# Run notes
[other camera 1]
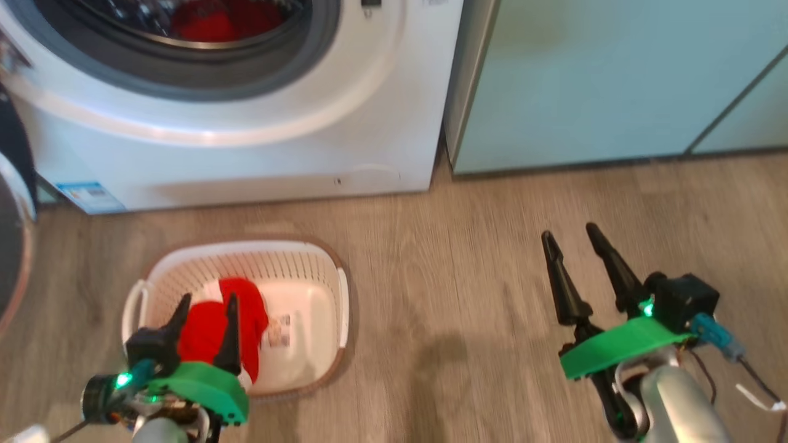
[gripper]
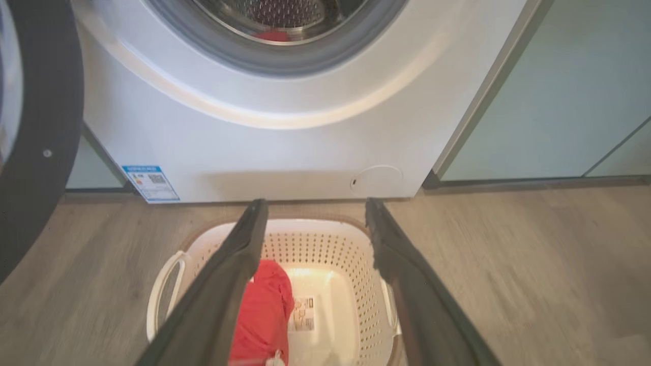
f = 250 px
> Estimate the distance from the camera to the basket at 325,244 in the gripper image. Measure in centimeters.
44
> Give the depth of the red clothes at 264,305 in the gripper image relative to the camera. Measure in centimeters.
31
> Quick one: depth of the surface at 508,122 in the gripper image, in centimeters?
44
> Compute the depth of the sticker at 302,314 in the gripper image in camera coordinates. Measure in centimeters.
43
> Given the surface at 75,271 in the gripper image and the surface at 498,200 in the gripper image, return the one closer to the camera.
surface at 75,271 in the gripper image
